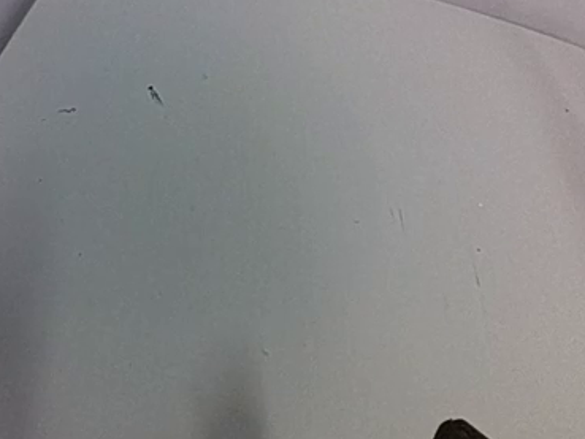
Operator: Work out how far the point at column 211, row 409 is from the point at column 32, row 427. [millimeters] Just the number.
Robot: 60
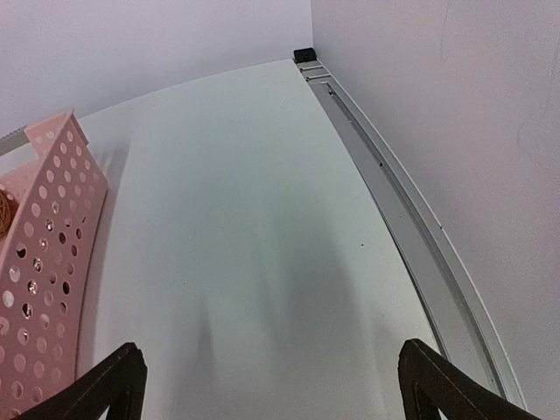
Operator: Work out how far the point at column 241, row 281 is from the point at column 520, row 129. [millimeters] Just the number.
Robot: 177
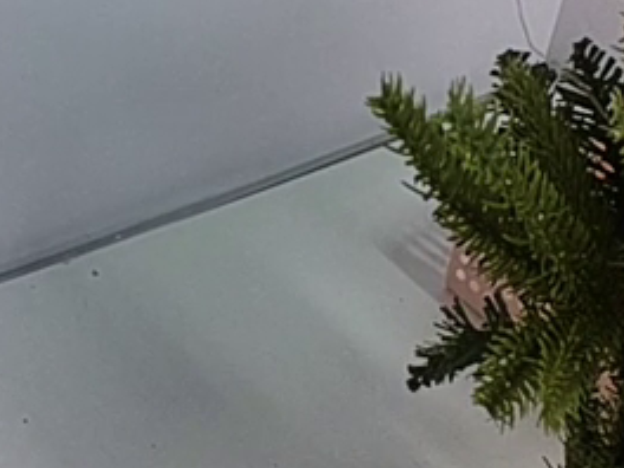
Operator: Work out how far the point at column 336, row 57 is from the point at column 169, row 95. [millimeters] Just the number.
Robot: 173
